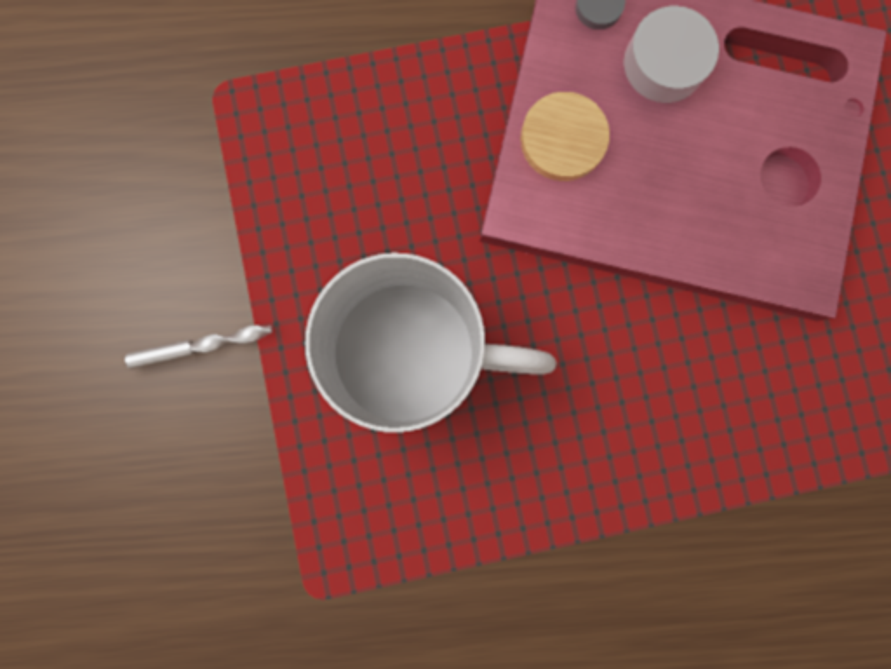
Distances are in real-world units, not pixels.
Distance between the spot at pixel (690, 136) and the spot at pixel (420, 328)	196 millimeters
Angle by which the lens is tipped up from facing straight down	5 deg
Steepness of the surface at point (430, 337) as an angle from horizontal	0 deg
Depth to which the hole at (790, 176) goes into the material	14 millimeters
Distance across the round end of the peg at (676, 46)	49 millimeters
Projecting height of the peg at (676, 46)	19 millimeters
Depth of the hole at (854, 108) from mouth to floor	3 millimeters
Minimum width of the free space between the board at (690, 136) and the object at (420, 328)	40 millimeters
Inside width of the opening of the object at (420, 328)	81 millimeters
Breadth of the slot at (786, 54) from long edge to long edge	22 millimeters
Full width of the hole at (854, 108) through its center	12 millimeters
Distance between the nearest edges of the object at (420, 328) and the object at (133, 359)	37 millimeters
